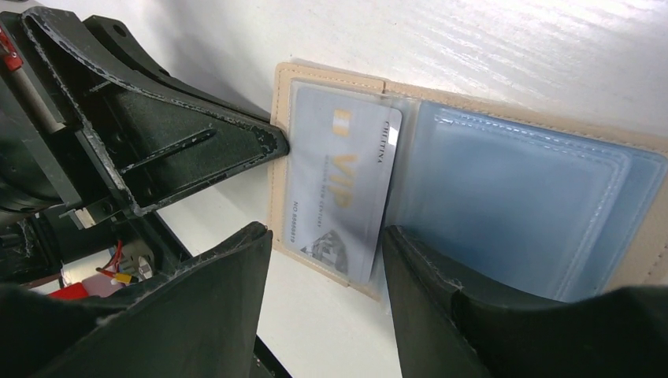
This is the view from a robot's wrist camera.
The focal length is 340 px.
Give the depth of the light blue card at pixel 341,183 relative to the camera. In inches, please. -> 6.4 in.
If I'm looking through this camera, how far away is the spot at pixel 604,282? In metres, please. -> 0.110 m.
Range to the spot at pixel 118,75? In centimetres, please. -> 15.7 cm.
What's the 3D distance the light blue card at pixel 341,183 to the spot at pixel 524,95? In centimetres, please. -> 8.3 cm.
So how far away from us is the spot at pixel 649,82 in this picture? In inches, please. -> 3.6 in.
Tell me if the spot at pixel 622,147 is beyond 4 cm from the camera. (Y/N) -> Y.
